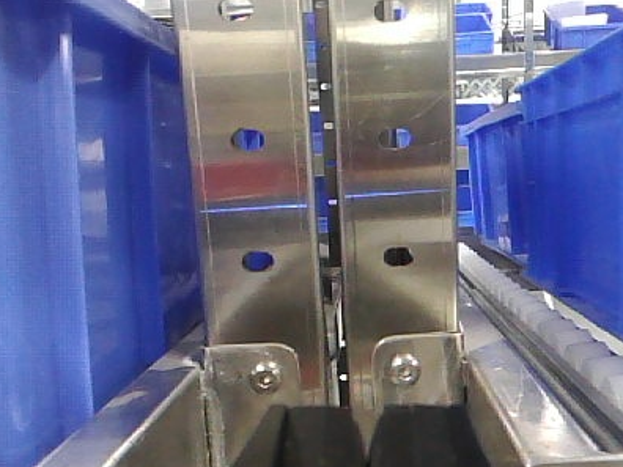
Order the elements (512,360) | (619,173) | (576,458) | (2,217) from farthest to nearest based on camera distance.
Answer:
(619,173) → (512,360) → (2,217) → (576,458)

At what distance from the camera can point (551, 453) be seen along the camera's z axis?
0.20 metres

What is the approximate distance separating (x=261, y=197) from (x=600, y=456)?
0.15 meters

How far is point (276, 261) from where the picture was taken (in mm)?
301

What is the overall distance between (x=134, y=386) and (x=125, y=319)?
0.082 ft

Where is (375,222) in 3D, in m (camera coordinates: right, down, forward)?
(0.025, -0.004, 0.305)

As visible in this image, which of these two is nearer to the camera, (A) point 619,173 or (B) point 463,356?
(B) point 463,356

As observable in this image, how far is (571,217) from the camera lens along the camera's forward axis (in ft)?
1.59

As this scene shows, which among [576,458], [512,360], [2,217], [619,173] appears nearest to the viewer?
[576,458]

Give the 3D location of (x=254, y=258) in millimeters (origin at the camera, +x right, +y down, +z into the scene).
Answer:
(-22, 10, 304)

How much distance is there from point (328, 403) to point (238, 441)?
40mm

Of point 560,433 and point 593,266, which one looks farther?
point 593,266

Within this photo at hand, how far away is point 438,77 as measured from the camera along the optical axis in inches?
11.46

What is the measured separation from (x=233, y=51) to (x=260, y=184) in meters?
0.05

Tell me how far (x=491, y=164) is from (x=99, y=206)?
2.118 feet

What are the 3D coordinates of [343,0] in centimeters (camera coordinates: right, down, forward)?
(1.2, -8.6, 28.7)

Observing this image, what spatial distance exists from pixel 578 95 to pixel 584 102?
15 mm

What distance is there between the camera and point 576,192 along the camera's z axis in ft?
1.51

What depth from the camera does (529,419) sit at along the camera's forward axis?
0.24 meters

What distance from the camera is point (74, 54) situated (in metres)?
0.25

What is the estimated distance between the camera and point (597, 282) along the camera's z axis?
0.42 metres

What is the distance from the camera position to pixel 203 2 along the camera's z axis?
28.1 cm

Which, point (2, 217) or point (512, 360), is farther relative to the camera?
point (512, 360)
